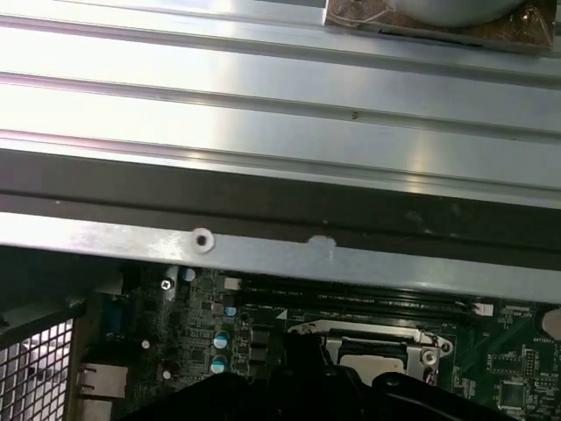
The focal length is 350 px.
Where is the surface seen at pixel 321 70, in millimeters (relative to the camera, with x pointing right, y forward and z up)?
(30, 245, 102)

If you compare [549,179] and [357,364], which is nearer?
[357,364]

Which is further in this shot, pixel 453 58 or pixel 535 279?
pixel 453 58

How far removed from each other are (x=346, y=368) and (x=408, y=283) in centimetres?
6.1

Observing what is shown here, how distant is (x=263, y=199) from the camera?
0.217 ft

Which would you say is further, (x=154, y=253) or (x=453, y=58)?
(x=453, y=58)

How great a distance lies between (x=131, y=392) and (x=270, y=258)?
0.192m

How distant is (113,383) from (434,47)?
0.970 feet

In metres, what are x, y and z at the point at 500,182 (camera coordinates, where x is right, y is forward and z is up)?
(0.156, 0.243, 0.022)

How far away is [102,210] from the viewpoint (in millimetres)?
67

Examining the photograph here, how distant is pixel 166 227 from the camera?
0.067 meters

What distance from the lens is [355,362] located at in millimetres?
206

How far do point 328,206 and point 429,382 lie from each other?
0.634 feet

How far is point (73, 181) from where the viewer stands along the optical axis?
6.6 cm

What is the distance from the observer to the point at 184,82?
0.241 m

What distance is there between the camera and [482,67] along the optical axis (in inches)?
9.72

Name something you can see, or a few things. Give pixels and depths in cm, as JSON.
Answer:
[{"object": "case wall", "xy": [264, 254], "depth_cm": 6.7}, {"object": "cpu", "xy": [372, 358], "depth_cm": 20.7}]

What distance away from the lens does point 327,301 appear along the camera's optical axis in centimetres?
21.4
